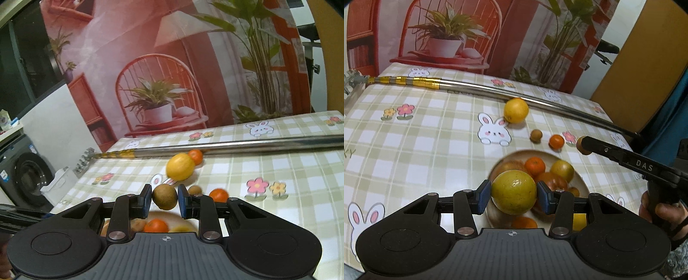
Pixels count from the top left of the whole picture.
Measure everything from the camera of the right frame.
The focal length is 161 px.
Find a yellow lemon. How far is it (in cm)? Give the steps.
Location: (516, 110)
Opposite edges: (516, 97), (516, 124)
Size in the image = 124 − 97 = 27 px
Physical size ≈ 6.0 cm
Depth = focal length × physical size ÷ size in the image = 161 × 6.0 ÷ 27 = 35.8 cm
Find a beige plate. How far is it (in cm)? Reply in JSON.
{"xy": [582, 184], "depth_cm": 28.5}
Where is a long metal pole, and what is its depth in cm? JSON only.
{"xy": [494, 89], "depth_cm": 40.4}
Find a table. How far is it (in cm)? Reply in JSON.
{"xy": [408, 138], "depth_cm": 25.2}
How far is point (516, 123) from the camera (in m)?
0.38
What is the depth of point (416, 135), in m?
0.26
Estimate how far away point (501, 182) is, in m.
0.14
